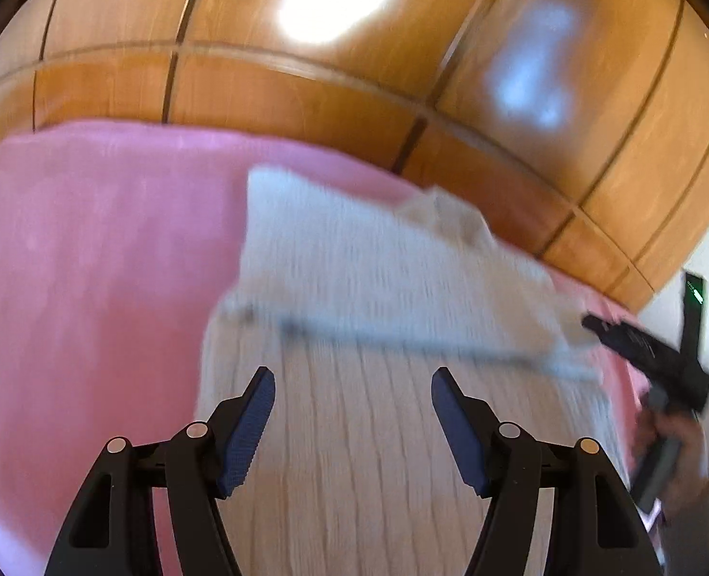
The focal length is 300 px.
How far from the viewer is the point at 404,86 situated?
35.4 cm

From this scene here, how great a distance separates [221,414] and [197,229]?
0.612ft

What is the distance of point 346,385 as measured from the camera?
0.176 metres

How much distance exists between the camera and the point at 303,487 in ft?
0.410

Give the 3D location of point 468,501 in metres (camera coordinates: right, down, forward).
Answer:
(0.073, 0.134, 0.141)

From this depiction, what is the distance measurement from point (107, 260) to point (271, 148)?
0.263 meters

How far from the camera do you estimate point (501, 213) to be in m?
0.511

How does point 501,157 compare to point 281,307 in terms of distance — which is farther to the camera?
point 501,157

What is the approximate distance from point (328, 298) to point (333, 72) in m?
0.339

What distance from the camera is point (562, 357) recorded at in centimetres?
27.0

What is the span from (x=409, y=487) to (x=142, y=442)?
0.146 meters

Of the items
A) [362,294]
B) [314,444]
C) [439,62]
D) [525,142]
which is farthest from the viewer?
[525,142]

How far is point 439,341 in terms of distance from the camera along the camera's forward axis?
0.697 feet

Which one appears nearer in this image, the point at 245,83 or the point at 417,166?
the point at 245,83

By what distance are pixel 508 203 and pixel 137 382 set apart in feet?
1.952

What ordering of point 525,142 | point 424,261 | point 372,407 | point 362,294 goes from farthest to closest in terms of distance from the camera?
point 525,142
point 424,261
point 362,294
point 372,407

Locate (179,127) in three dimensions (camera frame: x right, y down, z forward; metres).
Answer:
(-0.253, -0.236, 0.331)

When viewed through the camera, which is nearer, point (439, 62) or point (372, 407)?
point (372, 407)

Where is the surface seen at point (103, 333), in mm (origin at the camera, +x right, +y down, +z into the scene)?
(-151, 26, 130)

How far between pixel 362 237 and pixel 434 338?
97mm

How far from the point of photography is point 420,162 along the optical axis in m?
0.442

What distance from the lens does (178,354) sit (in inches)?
5.76

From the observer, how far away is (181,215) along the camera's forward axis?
219 mm
